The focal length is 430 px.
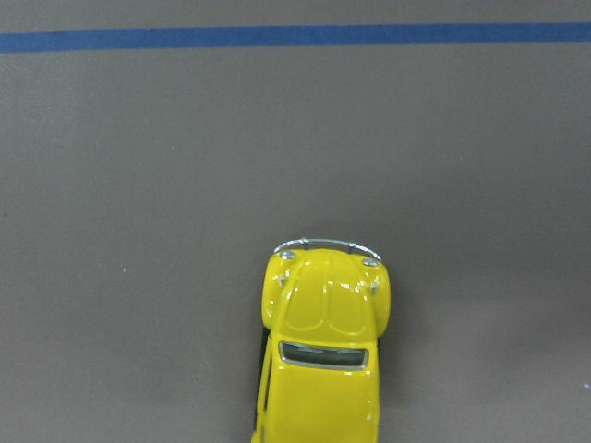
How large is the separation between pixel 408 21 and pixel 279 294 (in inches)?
5.58

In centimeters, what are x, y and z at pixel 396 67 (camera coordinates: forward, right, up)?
(19.8, 4.7, 7.2)

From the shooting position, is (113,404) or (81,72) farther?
(81,72)

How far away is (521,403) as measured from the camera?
7.00 inches

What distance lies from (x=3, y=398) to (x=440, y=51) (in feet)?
0.802

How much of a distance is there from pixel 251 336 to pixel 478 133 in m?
0.135

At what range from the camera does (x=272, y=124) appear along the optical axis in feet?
0.637

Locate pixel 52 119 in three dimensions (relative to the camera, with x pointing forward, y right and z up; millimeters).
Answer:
(194, -111, 47)

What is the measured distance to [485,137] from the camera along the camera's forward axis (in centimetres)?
19.4

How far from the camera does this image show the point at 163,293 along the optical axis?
7.24 inches

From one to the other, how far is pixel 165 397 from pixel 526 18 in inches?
9.28

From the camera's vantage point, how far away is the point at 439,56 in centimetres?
19.9

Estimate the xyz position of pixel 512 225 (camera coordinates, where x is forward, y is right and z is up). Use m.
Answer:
(0.189, 0.096, -0.001)

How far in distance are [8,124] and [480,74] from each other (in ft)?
0.713

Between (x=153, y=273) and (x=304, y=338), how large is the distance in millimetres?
76

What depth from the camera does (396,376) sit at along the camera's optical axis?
0.179 metres

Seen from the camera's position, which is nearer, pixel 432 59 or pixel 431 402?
pixel 431 402

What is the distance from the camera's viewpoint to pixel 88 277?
7.27 inches

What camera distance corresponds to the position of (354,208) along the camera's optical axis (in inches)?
7.46

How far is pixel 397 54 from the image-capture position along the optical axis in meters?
0.199

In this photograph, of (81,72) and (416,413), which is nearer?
(416,413)
